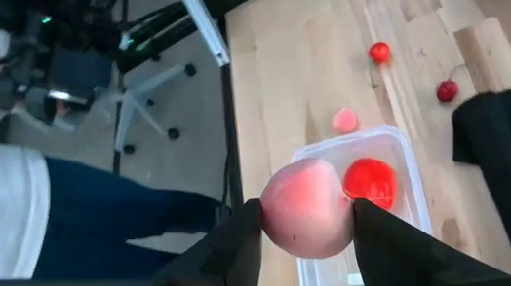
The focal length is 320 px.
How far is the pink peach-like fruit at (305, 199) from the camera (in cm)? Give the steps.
Real size ~ 3.2 cm
Edge pixels: (302, 159), (310, 258)
Size in pixels = sqrt((310 - 302)**2 + (258 - 159)**2) = 99 px
Distance = focal length * real size / size in pixels = 320 * 3.2 / 99 = 10.3 cm
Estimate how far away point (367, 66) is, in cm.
41.1
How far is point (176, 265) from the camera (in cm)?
6.3
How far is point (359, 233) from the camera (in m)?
0.10
